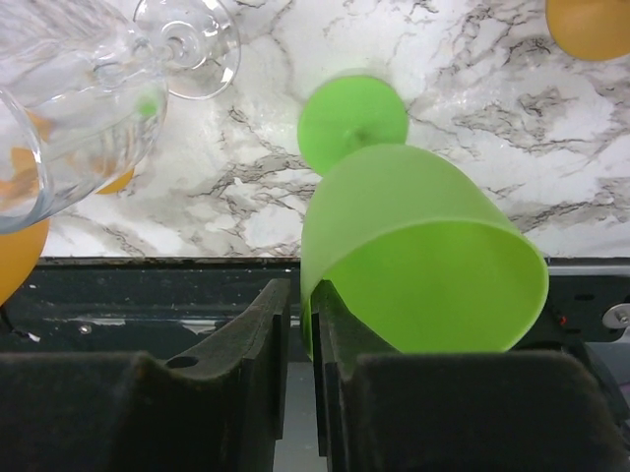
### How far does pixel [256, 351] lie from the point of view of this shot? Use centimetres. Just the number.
8.1

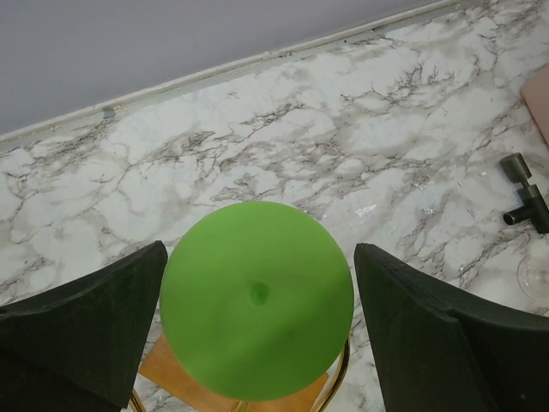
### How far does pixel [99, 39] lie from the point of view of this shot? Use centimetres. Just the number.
38.2

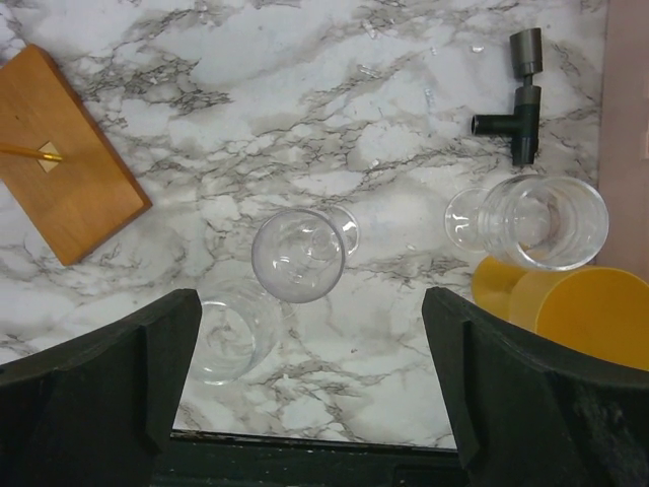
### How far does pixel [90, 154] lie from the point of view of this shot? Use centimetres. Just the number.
42.7

